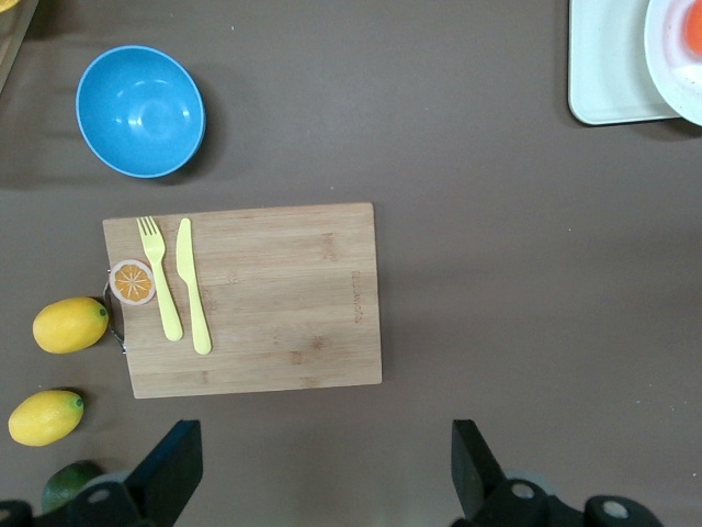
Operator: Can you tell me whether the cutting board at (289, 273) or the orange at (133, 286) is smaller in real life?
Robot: The orange.
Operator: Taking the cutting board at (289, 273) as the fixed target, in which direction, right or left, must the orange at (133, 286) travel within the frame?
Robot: Right.
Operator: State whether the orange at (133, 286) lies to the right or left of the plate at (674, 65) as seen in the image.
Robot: Left.
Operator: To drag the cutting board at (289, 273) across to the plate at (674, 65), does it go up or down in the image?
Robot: Up.
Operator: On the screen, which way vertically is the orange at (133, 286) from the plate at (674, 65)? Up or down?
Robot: Down.
